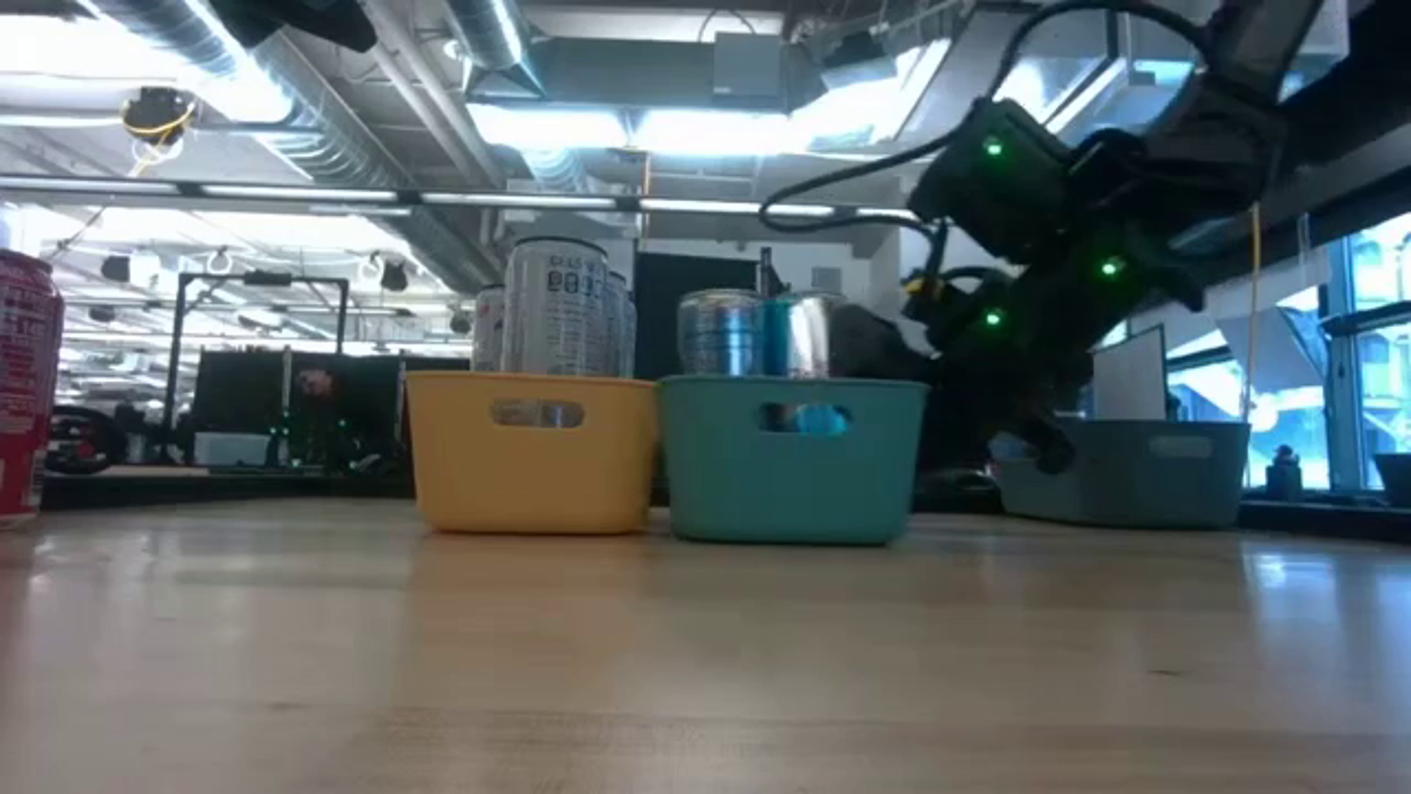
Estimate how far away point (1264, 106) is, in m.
0.363
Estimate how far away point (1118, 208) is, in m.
0.400
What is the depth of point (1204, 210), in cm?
36.1
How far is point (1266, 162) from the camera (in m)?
0.357
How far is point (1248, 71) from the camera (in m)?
0.374
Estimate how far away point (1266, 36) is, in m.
0.375
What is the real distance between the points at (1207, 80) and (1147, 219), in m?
0.072
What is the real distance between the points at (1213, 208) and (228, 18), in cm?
51.7
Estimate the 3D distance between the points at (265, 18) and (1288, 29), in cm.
55.5
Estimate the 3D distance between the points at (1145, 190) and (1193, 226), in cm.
3.0
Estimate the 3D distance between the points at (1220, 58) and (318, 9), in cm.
44.8
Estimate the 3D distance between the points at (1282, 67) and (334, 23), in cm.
47.2
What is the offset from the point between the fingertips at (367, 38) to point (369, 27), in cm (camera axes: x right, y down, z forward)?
0.3, -0.3, -0.5
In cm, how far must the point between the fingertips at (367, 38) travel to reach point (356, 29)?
0.7
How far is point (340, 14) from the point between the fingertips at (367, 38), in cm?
1.4
